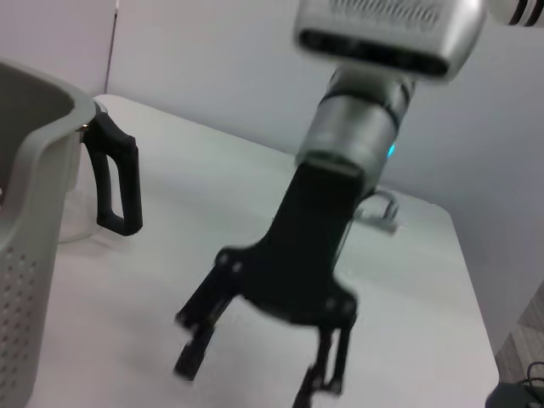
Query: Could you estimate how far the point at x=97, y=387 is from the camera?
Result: 0.351 meters
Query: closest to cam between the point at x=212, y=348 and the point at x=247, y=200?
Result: The point at x=212, y=348
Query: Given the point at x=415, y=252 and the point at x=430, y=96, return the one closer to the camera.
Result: The point at x=415, y=252
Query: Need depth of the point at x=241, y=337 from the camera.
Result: 0.432 meters
